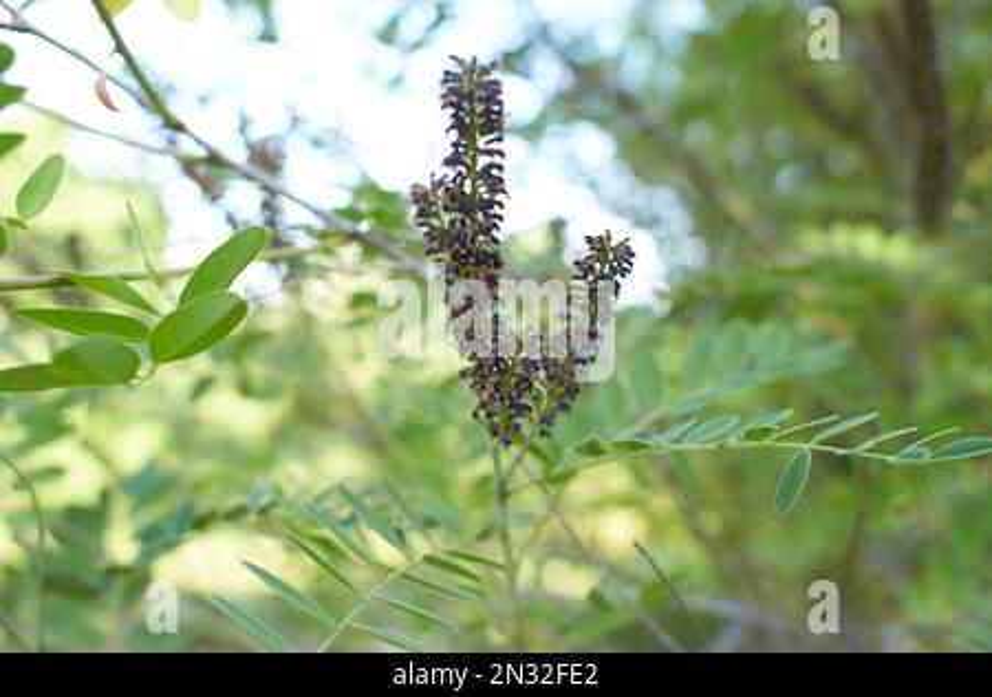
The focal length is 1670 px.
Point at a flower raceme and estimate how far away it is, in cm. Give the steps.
Position in the image: (477, 270)
Edges: (455, 58), (547, 433)
Apparent size = sqrt((547 - 455)^2 + (433 - 58)^2) = 386 px
Real size ≈ 10.8 cm
Depth = focal length * real size / apparent size = 1670 * 10.8 / 386 = 46.7 cm
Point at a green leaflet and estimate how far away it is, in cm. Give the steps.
Position in the image: (89, 323)
Edges: (14, 312), (146, 331)
Apparent size = sqrt((146 - 14)^2 + (331 - 312)^2) = 133 px
Real size ≈ 3.8 cm
Depth = focal length * real size / apparent size = 1670 * 3.8 / 133 = 47.7 cm
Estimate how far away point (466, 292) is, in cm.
46.9
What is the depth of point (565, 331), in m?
0.481
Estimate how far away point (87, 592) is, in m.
0.656
